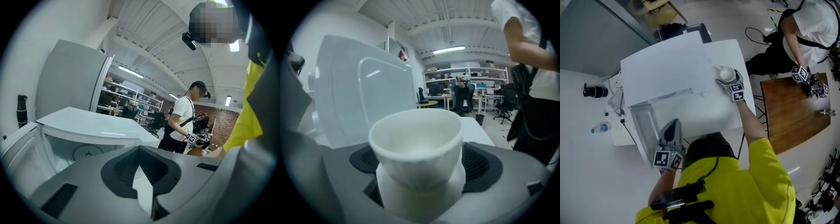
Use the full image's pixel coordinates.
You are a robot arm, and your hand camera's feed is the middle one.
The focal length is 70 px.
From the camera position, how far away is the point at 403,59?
0.655m
